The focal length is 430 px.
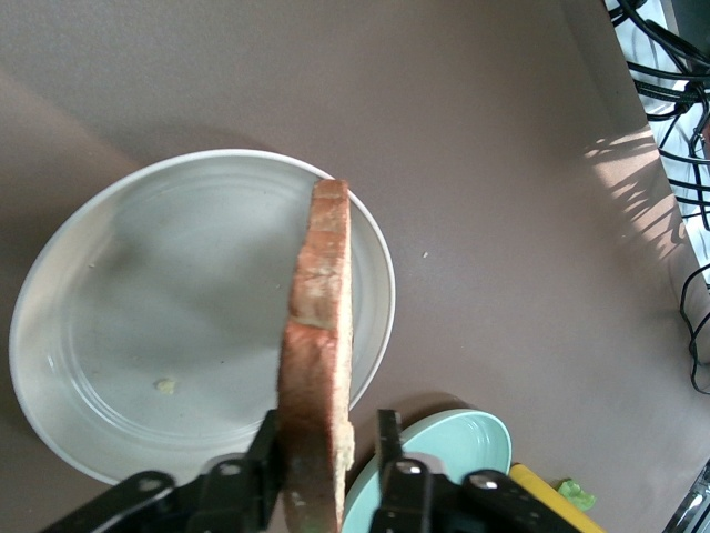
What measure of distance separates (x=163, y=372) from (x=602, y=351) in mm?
510

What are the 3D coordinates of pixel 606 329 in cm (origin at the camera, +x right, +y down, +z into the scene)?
(30.1, 7.0, 51.9)

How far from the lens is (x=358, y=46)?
245mm

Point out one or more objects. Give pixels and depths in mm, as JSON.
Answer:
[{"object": "toast", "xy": [316, 334], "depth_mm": 119}, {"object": "plate", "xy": [134, 289], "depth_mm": 218}]

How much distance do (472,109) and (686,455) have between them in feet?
3.275

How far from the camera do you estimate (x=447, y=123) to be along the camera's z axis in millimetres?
295

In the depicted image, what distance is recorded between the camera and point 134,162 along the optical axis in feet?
0.677

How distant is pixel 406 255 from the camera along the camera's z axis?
0.315 meters

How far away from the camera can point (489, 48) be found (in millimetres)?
292

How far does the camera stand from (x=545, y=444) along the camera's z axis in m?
0.537

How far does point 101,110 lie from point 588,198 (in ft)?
1.315

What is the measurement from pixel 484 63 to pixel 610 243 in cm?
27.1

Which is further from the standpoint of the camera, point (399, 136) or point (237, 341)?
point (399, 136)

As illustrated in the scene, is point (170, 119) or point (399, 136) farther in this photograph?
point (399, 136)

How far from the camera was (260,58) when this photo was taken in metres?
0.220

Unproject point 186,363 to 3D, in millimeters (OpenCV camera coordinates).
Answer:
(-98, 52, 243)

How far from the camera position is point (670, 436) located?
2.642ft

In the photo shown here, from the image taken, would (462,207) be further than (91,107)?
Yes
